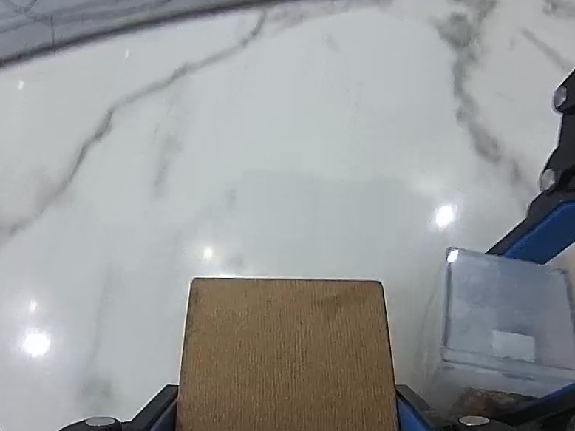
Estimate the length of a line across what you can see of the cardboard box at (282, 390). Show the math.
Real span ≈ 5.4 cm
Edges: (177, 389), (395, 393)
Span in pixels = √((395 − 177)² + (393 − 389)²) = 218 px
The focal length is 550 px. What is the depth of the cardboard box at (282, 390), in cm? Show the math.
Distance = focal length × real span ÷ span in pixels = 550 × 5.4 ÷ 218 = 13.6 cm
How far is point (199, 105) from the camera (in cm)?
31.5
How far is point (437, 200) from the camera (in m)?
0.268
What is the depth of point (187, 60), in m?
0.351
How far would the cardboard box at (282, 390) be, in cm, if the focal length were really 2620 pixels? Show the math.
Distance = focal length × real span ÷ span in pixels = 2620 × 5.4 ÷ 218 = 64.9 cm
